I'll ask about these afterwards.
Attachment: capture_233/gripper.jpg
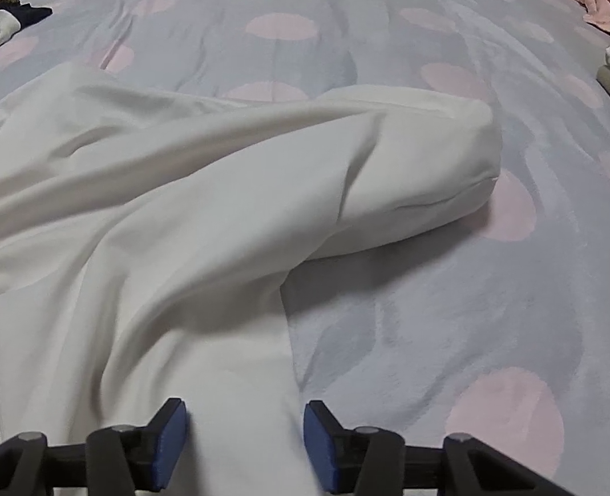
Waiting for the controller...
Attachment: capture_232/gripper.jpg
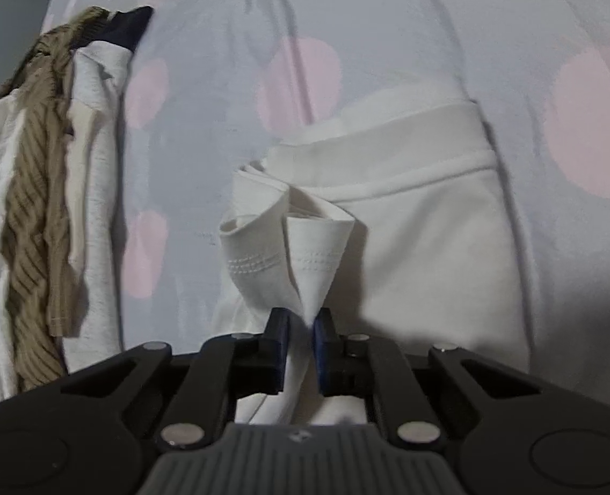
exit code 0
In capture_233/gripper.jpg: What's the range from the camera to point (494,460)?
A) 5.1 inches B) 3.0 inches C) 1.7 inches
B)
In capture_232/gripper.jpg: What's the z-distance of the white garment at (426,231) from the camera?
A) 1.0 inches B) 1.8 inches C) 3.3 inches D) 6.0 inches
D)
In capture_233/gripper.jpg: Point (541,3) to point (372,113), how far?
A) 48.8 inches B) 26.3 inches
B)
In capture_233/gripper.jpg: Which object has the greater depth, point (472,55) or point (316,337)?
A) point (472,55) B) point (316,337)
A)
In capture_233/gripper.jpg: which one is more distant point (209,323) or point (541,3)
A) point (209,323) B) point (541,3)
B)
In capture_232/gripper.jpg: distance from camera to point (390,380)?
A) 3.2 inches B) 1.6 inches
A)
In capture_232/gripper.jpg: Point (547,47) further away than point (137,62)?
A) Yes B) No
B)
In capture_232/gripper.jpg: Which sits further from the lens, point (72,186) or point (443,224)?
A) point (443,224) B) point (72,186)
B)
